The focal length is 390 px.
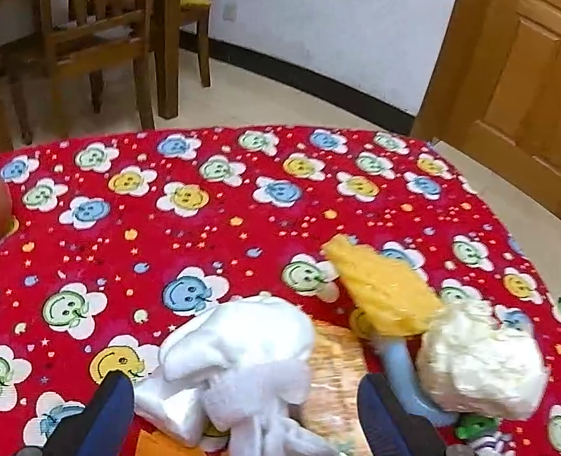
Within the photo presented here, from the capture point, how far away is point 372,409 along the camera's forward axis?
0.321ft

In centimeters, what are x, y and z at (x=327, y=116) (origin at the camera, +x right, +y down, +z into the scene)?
(21.4, -50.9, 171.9)

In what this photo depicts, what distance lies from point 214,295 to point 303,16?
5.905 ft

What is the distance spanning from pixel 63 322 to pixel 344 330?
0.155 metres

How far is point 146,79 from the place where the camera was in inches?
47.91

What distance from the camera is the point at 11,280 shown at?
0.202 m

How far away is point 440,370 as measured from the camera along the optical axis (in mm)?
155

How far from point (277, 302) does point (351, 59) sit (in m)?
1.733

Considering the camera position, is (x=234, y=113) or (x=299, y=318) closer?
(x=299, y=318)

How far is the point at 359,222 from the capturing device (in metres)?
0.292

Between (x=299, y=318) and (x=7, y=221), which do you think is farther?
(x=7, y=221)

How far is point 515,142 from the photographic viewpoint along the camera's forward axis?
152.4 centimetres

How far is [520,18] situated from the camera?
1241 millimetres

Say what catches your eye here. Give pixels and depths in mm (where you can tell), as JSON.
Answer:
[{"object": "white paper ball", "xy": [476, 364], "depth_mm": 147}, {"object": "white crumpled cloth", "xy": [242, 364], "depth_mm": 134}, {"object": "yellow foam net", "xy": [382, 288]}, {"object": "red smiley tablecloth", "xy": [139, 212], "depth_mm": 264}, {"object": "orange snack wrapper", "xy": [336, 396], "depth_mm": 164}]

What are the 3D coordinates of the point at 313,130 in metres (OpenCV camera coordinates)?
(0.034, -0.100, 0.391)

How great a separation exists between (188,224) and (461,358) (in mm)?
189

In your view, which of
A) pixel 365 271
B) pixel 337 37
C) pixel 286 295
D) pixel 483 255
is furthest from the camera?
pixel 337 37

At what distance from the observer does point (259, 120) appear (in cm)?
158.6
